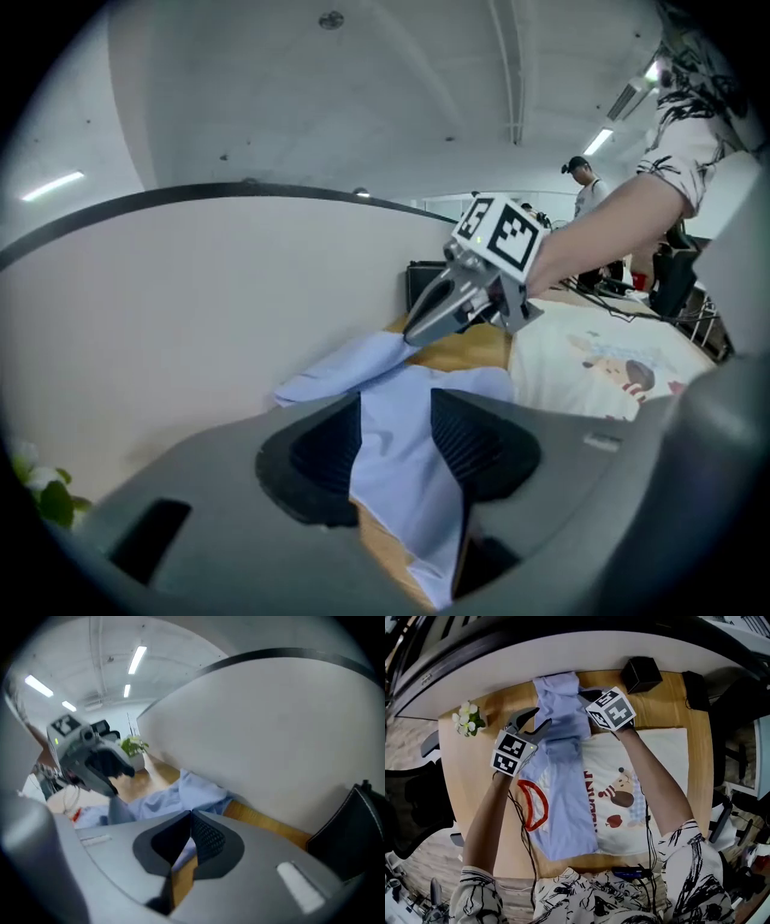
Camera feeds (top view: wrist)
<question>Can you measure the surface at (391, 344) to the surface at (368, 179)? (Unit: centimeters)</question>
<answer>That's roughly 580.7 centimeters.</answer>
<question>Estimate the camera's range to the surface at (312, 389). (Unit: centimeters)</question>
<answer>Its depth is about 18.9 centimeters.</answer>
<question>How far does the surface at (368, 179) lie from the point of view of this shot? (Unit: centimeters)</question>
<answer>466.1 centimeters or so.</answer>
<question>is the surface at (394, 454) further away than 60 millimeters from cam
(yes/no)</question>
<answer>Yes</answer>
